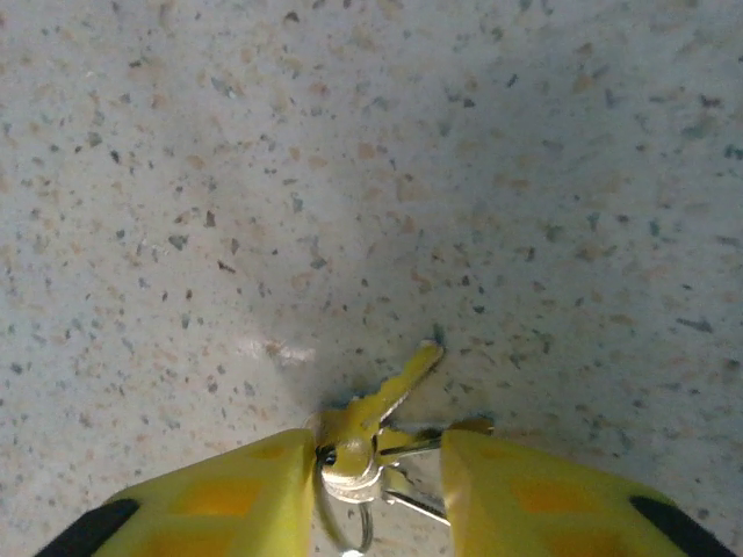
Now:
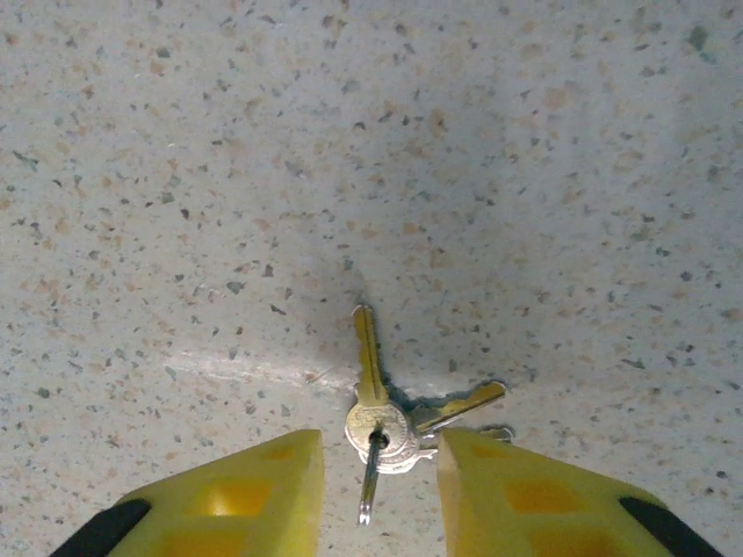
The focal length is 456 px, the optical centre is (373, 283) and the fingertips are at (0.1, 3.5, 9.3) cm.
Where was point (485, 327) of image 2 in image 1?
[477, 279]
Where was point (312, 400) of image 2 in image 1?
[277, 377]
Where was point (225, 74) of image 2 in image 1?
out of view
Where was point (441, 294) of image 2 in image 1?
[416, 236]
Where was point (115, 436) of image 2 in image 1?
[86, 415]
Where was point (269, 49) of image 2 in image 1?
out of view
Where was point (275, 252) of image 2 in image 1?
[214, 195]
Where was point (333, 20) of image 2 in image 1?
out of view
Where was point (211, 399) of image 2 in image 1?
[172, 375]
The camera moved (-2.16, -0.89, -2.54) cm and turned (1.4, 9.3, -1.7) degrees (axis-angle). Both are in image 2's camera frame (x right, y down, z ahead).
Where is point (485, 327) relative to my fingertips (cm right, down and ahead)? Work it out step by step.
Same point in image 1: (477, 279)
Lens distortion: small
Corrected for the turn = (477, 279) rotated by (-1.4, -9.3, 1.7) degrees = (401, 292)
Shift in x = 401 - 485 = -84 px
Pixels from centre = 401 - 373 = 28 px
Depth = (focal length × move right - pixels from centre × move ahead) / shift = (456 × (-2.16) - 28 × (-2.54)) / (-84) = (-984.96 - (-71.12)) / (-84) = -913.84 / (-84) = 10.9 cm
Right of the camera = (x - centre x) × depth / focal length = (485 - 373) × 10.9 / 456 = 2.7 cm
Down from the camera = (y - centre y) × depth / focal length = (327 - 283) × 10.9 / 456 = 1.1 cm
From the fingertips = (right, down, depth) - fingertips = (2.7, 1.1, 10.9) - (0.1, 3.5, 9.3) = (2.6, -2.4, 1.6) cm
Between the fingers? no
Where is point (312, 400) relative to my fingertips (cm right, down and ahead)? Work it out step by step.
Same point in image 1: (277, 377)
Lens distortion: small
Corrected for the turn = (277, 377) rotated by (-1.4, -9.3, 1.7) degrees = (192, 390)
Shift in x = 192 - 312 = -120 px
Pixels from centre = 192 - 373 = -181 px
Depth = (focal length × move right - pixels from centre × move ahead) / shift = (456 × (-2.16) - (-181) × (-2.54)) / (-120) = (-984.96 - 459.74) / (-120) = -1444.7 / (-120) = 12.0 cm
Right of the camera = (x - centre x) × depth / focal length = (312 - 373) × 12.0 / 456 = -1.6 cm
Down from the camera = (y - centre y) × depth / focal length = (400 - 283) × 12.0 / 456 = 3.1 cm
From the fingertips = (right, down, depth) - fingertips = (-1.6, 3.1, 12.0) - (0.1, 3.5, 9.3) = (-1.7, -0.4, 2.7) cm
Between the fingers? no
